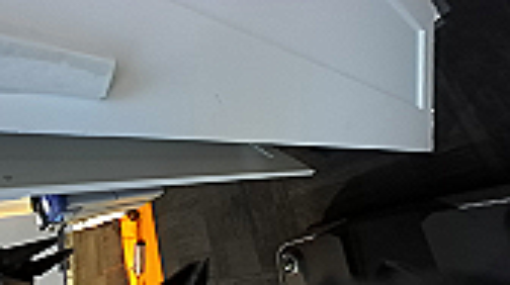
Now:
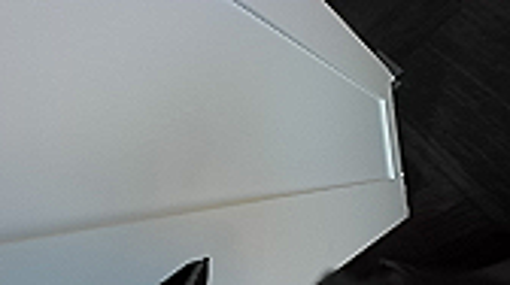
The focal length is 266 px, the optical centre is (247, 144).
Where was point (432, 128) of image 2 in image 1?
[460, 73]
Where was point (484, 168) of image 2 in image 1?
[497, 117]
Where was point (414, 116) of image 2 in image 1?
[446, 59]
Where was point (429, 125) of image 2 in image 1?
[458, 70]
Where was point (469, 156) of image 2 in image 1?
[486, 104]
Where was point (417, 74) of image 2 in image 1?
[464, 14]
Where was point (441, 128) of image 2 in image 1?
[469, 74]
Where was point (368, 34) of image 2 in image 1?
out of view
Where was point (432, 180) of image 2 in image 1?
[443, 123]
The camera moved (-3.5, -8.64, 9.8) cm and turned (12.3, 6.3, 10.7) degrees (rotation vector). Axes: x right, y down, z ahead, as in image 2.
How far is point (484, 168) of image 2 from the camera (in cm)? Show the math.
Match in image 1: (497, 117)
Lens distortion: small
Without the rotation = (497, 117) rotated by (-12.3, -6.3, -10.7) degrees = (441, 135)
Parallax in x = 441 − 484 = -43 px
Pixels from centre = 441 − 247 = 194 px
Depth = (focal length × move right − pixels from centre × move ahead) ÷ parallax = (266 × (-3.5) − 194 × 9.8) ÷ (-43) = (-931 − 1901.2) ÷ (-43) = -2832.2 ÷ (-43) = 65.9 cm
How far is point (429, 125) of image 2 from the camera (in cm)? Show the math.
Match in image 1: (458, 70)
Lens distortion: small
Without the rotation = (458, 70) rotated by (-12.3, -6.3, -10.7) degrees = (396, 101)
Parallax in x = 396 − 429 = -33 px
Pixels from centre = 396 − 247 = 149 px
Depth = (focal length × move right − pixels from centre × move ahead) ÷ parallax = (266 × (-3.5) − 149 × 9.8) ÷ (-33) = (-931 − 1460.2) ÷ (-33) = -2391.2 ÷ (-33) = 72.5 cm
